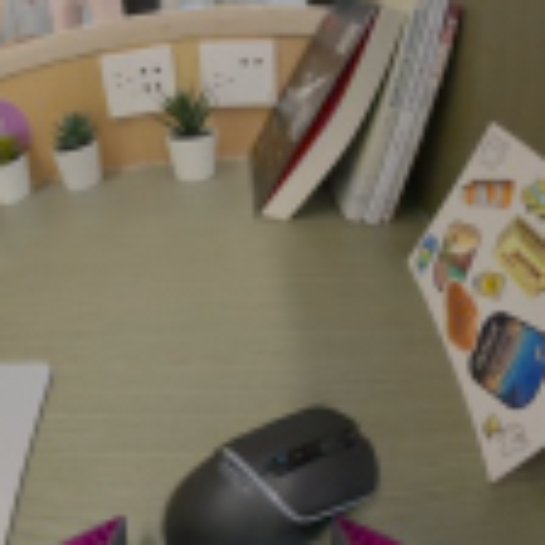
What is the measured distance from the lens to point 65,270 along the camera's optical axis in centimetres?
35.2

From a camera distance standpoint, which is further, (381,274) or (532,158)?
(381,274)

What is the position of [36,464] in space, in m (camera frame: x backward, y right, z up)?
(-0.200, -0.136, -0.106)

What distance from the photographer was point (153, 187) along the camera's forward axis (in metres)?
0.481

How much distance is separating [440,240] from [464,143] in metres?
0.100

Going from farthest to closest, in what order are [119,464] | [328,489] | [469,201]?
[469,201] > [119,464] > [328,489]

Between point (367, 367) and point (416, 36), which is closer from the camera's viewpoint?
point (367, 367)

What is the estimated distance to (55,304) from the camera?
314mm

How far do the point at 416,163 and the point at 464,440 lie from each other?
31.9cm

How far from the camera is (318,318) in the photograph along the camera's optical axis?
11.91 inches

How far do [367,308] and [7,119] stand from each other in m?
0.510

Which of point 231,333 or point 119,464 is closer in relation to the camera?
point 119,464

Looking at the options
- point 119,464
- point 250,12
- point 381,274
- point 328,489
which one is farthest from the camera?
point 250,12

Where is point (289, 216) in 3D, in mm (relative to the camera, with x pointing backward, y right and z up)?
(-412, 17, 55)

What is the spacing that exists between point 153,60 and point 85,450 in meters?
0.436

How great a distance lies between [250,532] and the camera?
154 mm

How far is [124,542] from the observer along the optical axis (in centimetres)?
13.1

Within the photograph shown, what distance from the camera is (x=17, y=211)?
46.1 centimetres

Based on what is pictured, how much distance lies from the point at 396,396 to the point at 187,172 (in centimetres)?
35.0

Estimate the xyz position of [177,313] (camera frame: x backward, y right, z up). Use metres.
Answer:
(-0.304, -0.069, -0.029)

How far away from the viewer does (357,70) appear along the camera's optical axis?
12.69 inches

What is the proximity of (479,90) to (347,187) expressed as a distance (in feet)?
0.549

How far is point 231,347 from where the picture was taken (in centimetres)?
27.7
